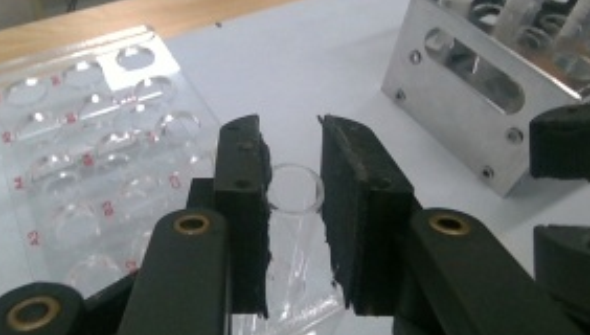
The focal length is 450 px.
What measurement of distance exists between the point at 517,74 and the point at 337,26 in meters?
0.161

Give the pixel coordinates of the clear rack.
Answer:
[84,149]

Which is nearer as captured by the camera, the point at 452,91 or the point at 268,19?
the point at 452,91

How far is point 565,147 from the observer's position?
15.1 cm

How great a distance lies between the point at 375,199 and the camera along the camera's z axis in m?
0.074

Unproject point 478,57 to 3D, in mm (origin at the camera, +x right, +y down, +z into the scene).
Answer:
(96, -58, 249)

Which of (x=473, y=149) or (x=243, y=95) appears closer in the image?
(x=473, y=149)

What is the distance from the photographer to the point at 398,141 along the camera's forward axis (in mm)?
280

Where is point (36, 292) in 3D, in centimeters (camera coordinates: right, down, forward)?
(-3.4, 1.7, 5.8)

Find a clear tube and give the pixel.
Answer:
(293, 202)

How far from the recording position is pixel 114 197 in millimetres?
148

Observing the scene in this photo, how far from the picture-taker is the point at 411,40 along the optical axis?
270 millimetres

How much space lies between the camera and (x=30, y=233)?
0.136 metres

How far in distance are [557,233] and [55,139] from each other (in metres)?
0.160

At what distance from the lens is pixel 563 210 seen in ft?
0.858

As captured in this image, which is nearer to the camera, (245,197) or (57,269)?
(245,197)

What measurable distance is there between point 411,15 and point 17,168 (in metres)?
0.217

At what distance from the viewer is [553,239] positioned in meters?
0.111

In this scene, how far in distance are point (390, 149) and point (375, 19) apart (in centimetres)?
13.9
